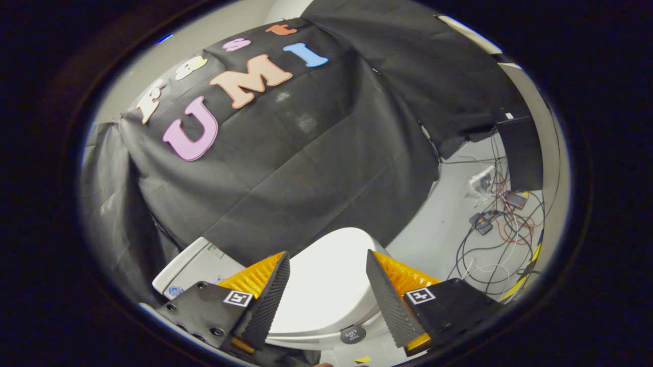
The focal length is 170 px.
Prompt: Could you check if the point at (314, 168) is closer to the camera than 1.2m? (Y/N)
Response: Y

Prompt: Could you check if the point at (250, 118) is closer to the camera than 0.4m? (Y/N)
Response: N

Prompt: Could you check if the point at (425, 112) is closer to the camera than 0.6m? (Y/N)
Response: N

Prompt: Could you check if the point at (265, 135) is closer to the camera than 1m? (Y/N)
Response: Y

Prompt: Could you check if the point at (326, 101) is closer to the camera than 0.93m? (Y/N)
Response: Y

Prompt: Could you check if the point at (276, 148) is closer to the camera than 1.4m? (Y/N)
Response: Y

